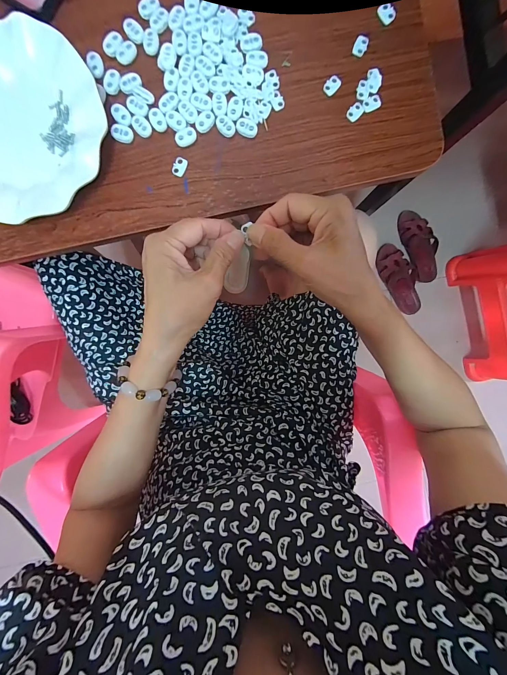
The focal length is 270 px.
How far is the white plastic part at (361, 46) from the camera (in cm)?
27.8
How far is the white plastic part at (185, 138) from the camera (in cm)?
28.0
